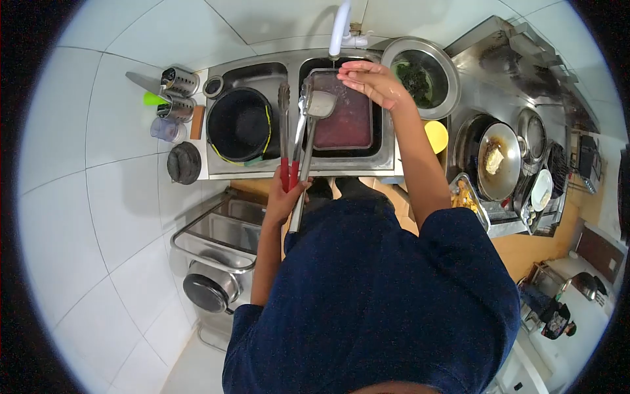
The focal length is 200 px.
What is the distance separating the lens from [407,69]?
632 millimetres

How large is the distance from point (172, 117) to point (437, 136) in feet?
3.317

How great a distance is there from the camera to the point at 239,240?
117.7 centimetres

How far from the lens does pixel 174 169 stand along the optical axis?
0.697 m

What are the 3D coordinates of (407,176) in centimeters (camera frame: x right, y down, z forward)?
(16.9, -4.1, 39.5)

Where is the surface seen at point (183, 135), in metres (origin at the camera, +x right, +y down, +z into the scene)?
(-0.615, -0.263, 0.676)

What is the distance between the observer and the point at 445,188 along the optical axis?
364 mm

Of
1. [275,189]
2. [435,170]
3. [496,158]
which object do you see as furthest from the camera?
[496,158]

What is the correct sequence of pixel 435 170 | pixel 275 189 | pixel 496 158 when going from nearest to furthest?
pixel 435 170 < pixel 275 189 < pixel 496 158

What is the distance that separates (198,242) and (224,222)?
308 mm

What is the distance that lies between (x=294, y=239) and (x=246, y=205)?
3.791 feet

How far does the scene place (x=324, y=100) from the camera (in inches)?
26.56

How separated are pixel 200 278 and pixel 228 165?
19.83 inches

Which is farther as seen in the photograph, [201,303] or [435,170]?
[201,303]

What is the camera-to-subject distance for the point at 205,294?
68.6 centimetres

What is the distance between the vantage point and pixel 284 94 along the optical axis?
1.412 ft

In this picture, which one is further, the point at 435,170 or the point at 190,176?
the point at 190,176

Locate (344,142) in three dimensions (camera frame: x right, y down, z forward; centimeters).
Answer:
(7.2, -22.1, 80.5)

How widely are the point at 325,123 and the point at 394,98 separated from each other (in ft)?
1.458

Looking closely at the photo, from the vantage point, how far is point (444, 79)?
24.82 inches

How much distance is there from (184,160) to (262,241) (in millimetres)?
584

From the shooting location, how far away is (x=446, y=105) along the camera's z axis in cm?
56.3
